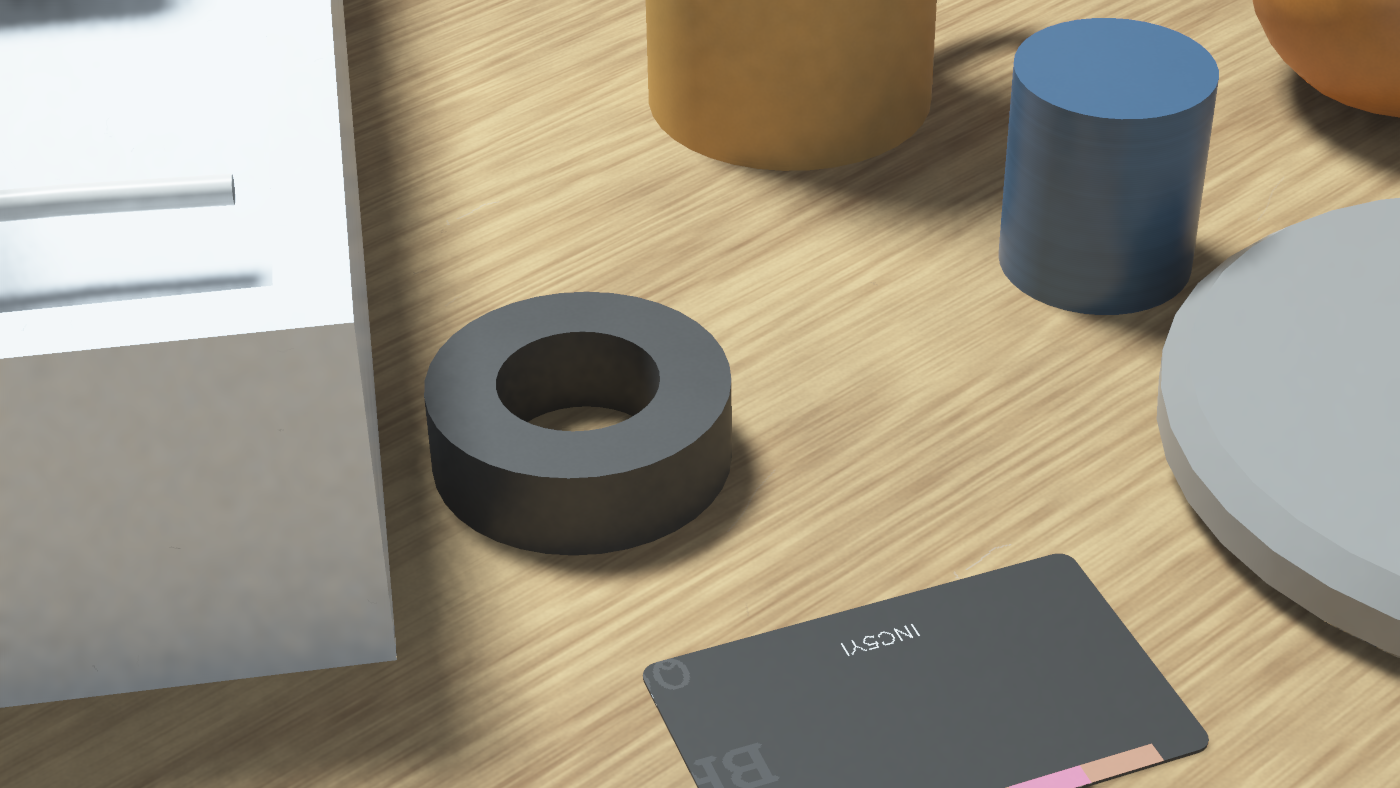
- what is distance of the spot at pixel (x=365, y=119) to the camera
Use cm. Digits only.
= 56.7
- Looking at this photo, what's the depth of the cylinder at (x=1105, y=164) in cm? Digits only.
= 47.6
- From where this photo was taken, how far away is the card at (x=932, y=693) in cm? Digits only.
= 40.8
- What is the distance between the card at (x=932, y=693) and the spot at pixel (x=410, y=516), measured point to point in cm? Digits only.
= 10.9
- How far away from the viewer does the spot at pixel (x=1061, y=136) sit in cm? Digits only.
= 47.7
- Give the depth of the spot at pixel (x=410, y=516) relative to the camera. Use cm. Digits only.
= 44.9
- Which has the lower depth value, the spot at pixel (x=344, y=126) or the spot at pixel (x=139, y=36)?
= spot at pixel (x=344, y=126)
